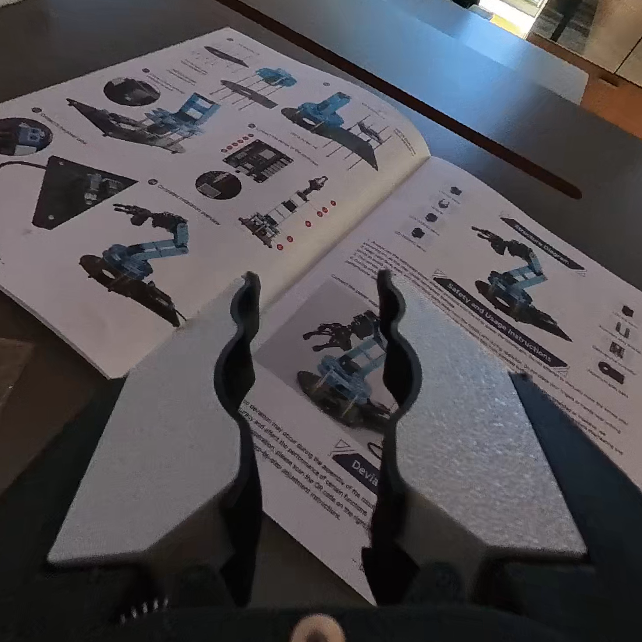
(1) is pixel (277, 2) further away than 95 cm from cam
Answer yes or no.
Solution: no
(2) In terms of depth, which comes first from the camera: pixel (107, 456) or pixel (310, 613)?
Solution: pixel (310, 613)
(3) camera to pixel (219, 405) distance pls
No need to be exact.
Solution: approximately 9 cm
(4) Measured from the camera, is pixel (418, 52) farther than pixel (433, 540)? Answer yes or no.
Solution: yes
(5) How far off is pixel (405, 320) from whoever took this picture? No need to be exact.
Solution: approximately 11 cm
